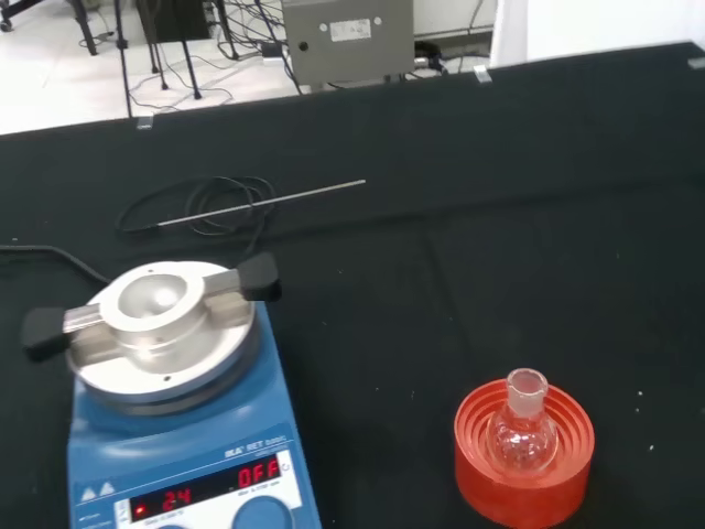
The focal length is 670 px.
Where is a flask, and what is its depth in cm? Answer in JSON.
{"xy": [518, 433], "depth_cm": 46.1}
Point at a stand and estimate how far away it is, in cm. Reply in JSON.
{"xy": [528, 485], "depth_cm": 44.0}
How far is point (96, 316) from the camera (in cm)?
50.8
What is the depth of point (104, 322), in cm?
50.5
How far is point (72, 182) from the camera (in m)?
0.869
